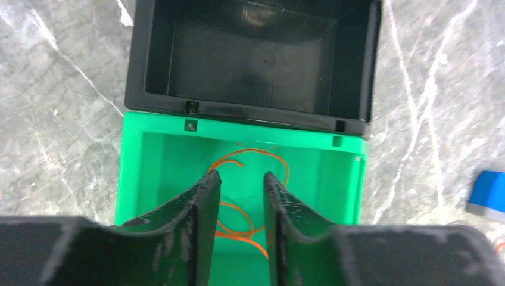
Sweeping your eyes across from the left edge, would the small blue block near (486, 205) be seen before or after the midpoint?
Answer: after
From the middle of the image, which direction, right or left, should a sideways sweep go so that it reaches the border having never met the small blue block near (486, 205)?
Answer: left
